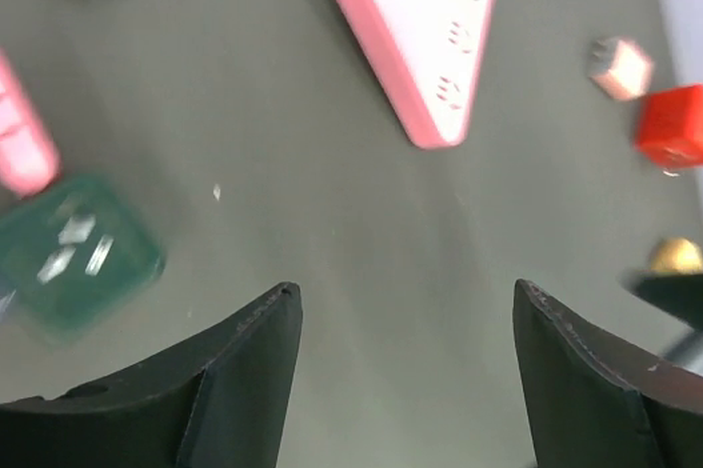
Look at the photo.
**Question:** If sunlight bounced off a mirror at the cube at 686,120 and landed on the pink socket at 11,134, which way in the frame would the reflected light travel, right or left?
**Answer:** Left

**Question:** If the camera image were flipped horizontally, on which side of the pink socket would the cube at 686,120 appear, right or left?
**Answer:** Left

